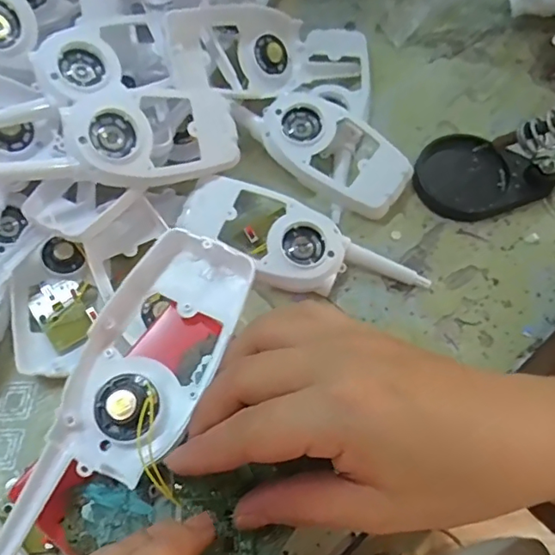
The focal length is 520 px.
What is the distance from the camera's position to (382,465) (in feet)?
0.55

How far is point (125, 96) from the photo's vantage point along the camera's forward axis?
328mm

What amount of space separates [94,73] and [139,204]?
0.09 metres

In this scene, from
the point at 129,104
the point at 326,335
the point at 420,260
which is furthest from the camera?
the point at 420,260

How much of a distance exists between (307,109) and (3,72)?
0.20 m

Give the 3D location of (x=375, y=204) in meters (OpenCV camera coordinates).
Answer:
(0.066, -0.049, 0.363)

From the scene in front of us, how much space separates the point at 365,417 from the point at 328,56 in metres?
0.34

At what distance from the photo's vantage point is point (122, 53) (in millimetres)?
391

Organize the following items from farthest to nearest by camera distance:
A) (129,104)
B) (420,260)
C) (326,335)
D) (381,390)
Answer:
(420,260), (129,104), (326,335), (381,390)

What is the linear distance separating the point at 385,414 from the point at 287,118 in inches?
10.40

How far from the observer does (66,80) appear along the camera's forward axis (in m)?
0.33

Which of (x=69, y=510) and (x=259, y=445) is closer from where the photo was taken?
(x=259, y=445)

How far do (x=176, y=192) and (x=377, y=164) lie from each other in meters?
0.14

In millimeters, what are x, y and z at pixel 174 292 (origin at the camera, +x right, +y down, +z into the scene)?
(-49, 7, 247)

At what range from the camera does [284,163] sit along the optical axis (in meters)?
0.37

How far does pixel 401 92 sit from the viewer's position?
43.2cm

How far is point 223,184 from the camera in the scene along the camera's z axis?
35.2 cm

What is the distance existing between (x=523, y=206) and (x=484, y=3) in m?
0.19

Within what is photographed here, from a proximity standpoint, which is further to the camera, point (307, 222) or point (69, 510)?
point (307, 222)

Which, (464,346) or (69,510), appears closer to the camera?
(69,510)

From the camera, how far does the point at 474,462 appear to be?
163 mm

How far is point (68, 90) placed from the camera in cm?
32.7

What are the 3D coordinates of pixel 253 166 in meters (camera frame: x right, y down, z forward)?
(-0.019, -0.083, 0.402)
